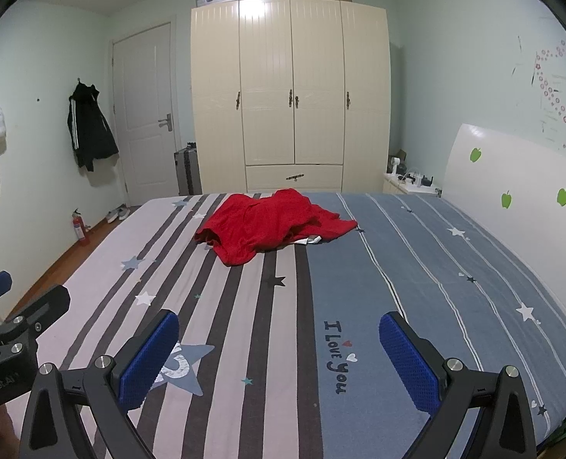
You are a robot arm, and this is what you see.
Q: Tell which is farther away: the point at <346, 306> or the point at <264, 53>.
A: point at <264, 53>
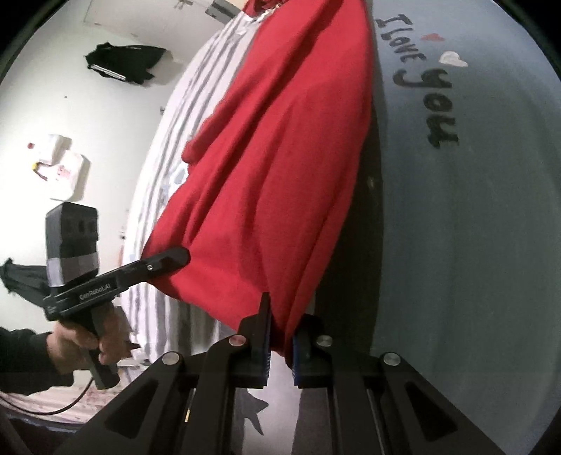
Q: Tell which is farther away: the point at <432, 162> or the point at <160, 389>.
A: point at <432, 162>
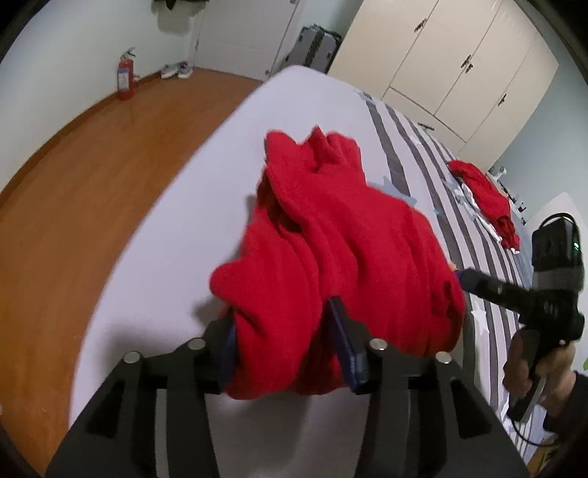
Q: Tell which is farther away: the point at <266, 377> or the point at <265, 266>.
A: point at <265, 266>
